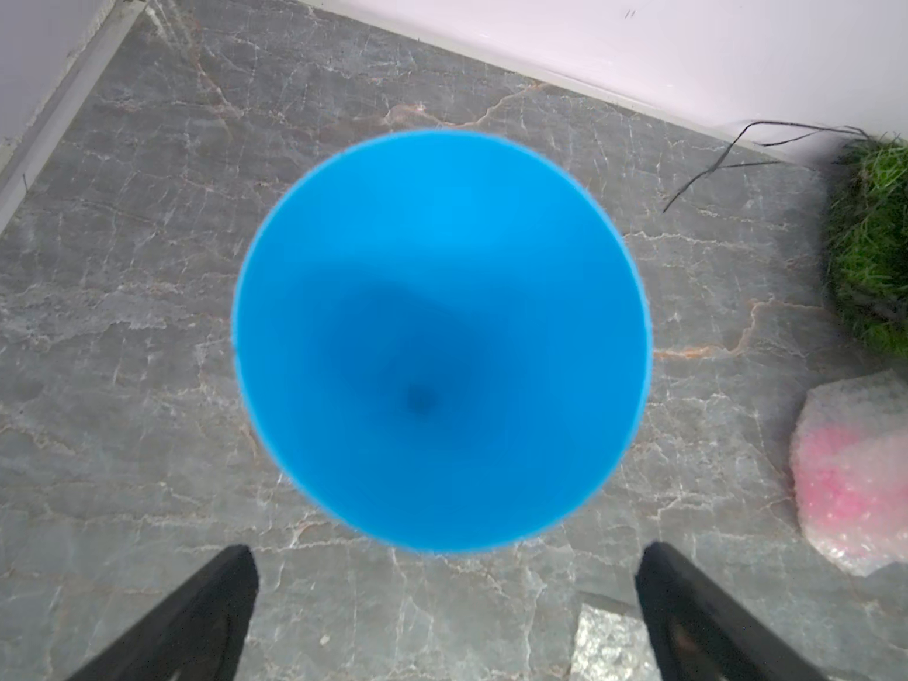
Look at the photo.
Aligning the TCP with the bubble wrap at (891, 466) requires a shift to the right.
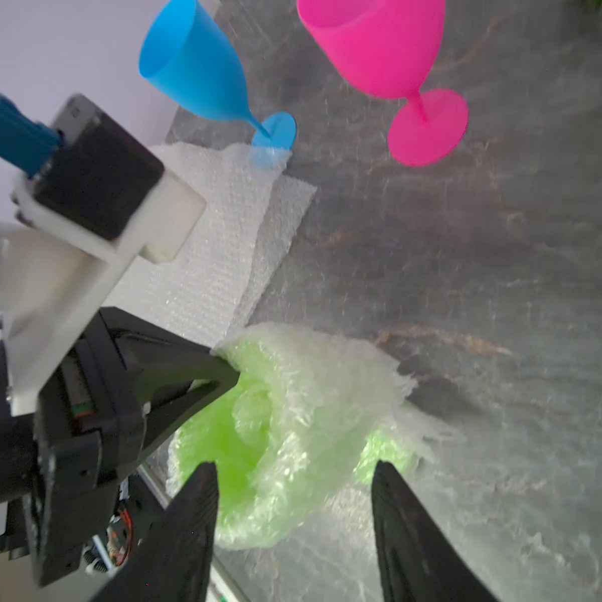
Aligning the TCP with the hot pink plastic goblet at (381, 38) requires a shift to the right.
